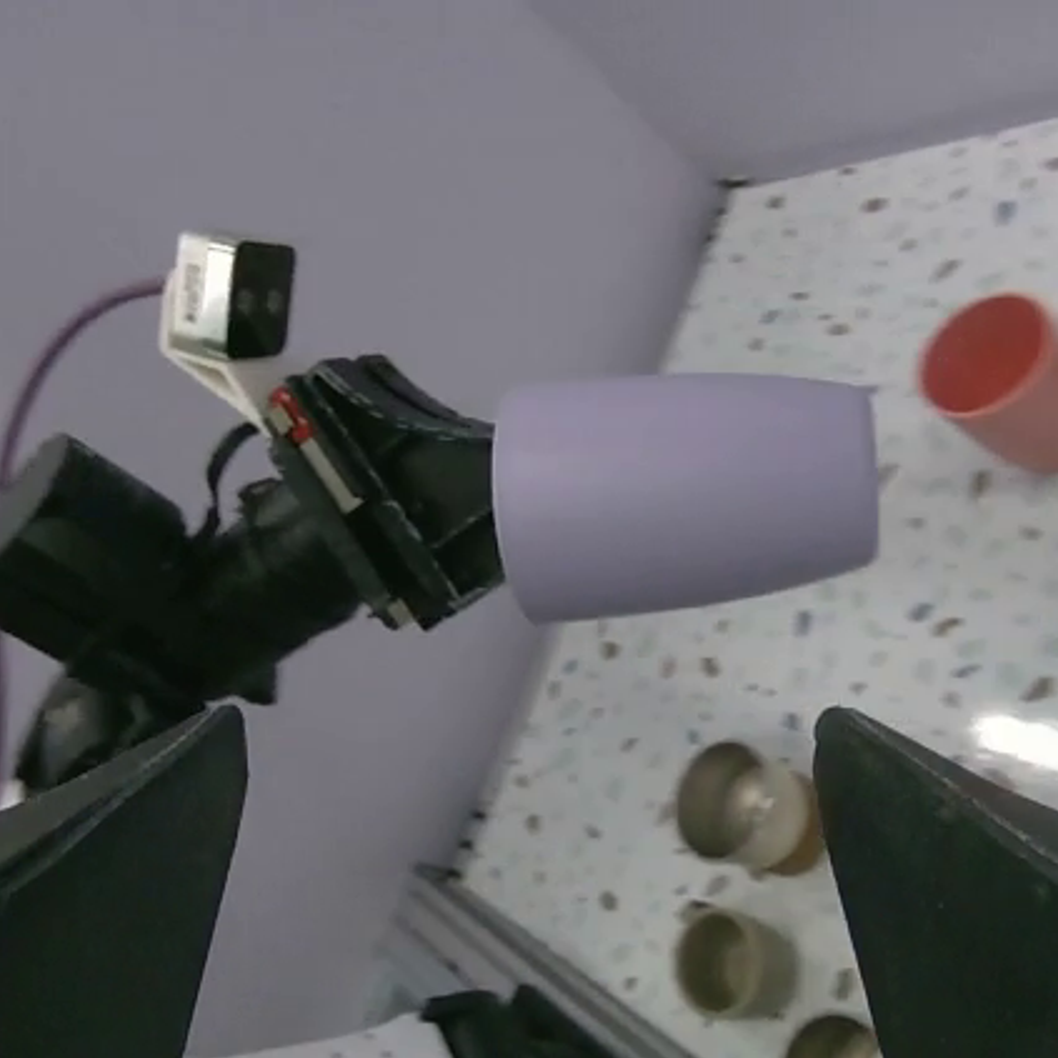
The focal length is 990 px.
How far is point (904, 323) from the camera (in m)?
0.735
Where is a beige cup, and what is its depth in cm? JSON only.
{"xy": [754, 796], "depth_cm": 64.1}
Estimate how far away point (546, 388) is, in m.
0.295
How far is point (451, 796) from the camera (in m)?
0.940
